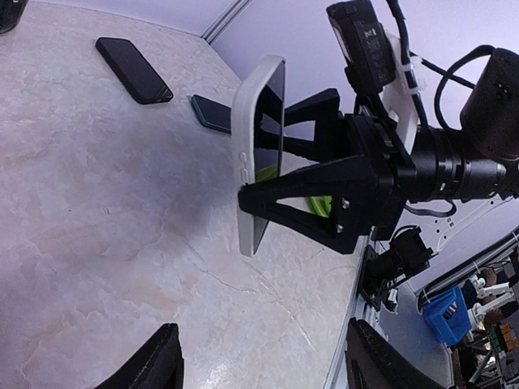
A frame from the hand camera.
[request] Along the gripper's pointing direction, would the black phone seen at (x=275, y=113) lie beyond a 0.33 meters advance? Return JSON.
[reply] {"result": false}
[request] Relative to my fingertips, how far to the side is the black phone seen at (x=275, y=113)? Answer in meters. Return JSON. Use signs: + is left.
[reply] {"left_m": -0.010}
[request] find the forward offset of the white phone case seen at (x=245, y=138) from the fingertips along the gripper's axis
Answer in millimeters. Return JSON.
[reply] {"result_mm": 79}
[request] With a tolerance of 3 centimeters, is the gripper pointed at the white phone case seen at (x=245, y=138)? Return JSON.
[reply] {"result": false}
